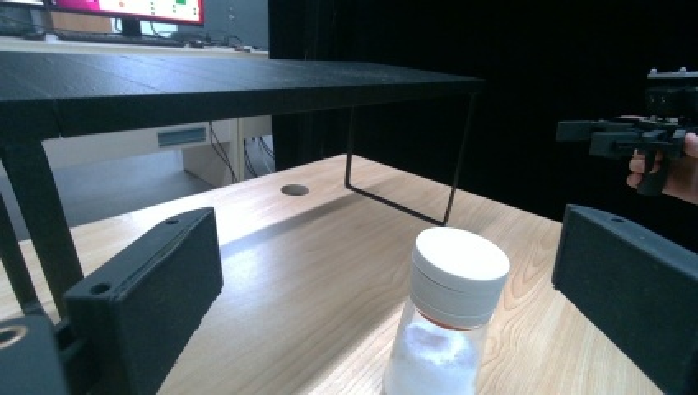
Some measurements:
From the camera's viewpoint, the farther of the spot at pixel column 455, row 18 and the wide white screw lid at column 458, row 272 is the spot at pixel column 455, row 18.
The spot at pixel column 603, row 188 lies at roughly 107.1cm from the camera.
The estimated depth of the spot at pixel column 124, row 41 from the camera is 154.5cm.
